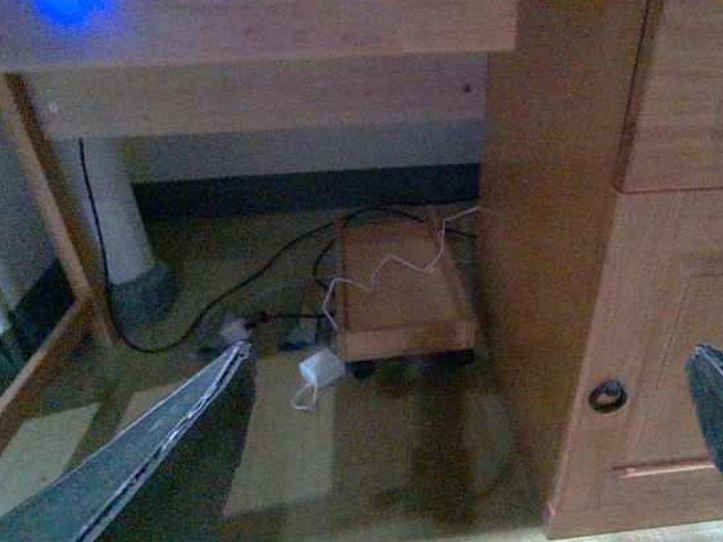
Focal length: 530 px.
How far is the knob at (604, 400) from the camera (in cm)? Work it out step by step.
Physical span ≈ 4.2 cm
Edges: (594, 411), (621, 384)
Span in pixels = √((621 − 594)² + (411 − 384)²) = 38 px
Depth = focal length × physical span ÷ span in pixels = 530 × 4.2 ÷ 38 = 58.6 cm
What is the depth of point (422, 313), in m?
1.029
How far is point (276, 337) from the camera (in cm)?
108.0
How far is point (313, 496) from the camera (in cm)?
76.7
